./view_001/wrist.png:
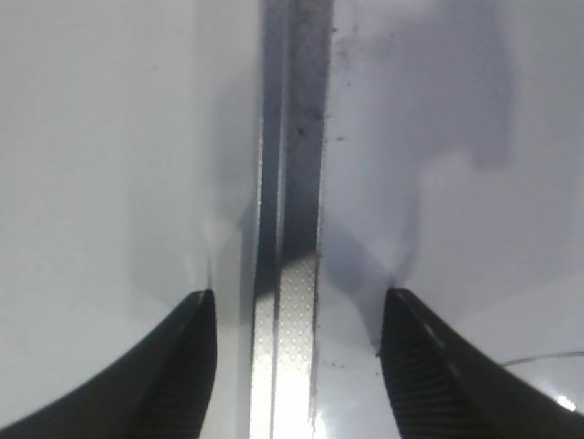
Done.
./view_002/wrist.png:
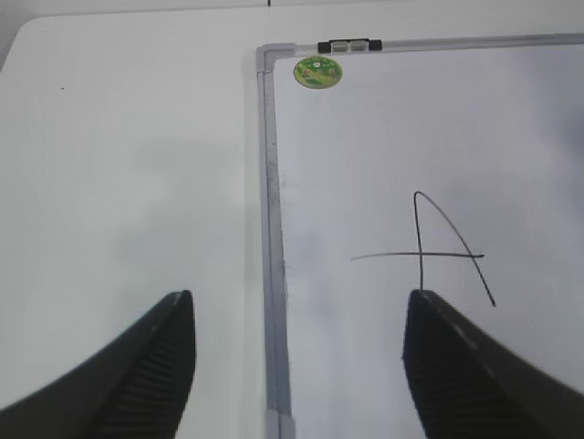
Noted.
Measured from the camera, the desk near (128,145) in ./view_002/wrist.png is 0.459 metres away.
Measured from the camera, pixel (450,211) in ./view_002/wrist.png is 0.410 metres away.
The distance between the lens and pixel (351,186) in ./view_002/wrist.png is 0.425 metres.
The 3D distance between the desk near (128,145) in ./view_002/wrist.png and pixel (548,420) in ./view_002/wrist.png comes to 0.453 metres.
